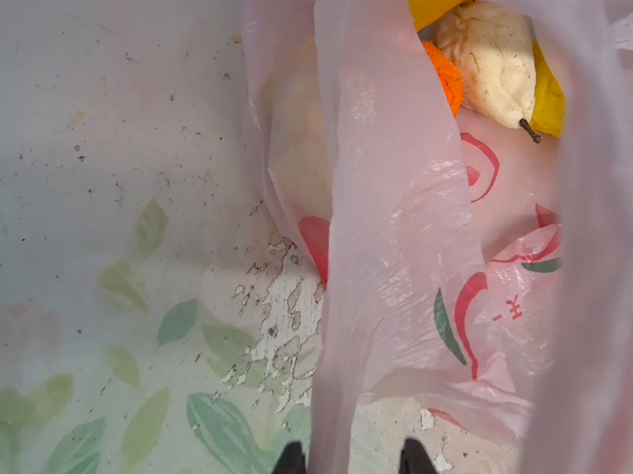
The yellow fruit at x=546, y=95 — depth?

24.3 centimeters

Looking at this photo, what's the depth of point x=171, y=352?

24.3 centimeters

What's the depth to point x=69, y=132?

26.2 centimeters

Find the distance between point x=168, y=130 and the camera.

27.0 centimeters

